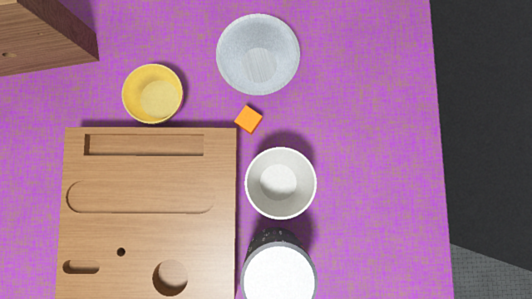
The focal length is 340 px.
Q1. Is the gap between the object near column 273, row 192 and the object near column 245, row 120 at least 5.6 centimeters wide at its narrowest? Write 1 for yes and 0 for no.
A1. 0

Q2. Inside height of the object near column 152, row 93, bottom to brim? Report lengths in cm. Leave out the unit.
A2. 2.9

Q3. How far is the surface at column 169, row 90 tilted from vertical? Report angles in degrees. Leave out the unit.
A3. 89

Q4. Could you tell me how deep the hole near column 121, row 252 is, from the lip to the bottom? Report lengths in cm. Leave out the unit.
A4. 1.9

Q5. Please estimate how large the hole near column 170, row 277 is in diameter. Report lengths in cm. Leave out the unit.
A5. 4.1

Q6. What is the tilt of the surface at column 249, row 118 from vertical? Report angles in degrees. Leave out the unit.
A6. 90

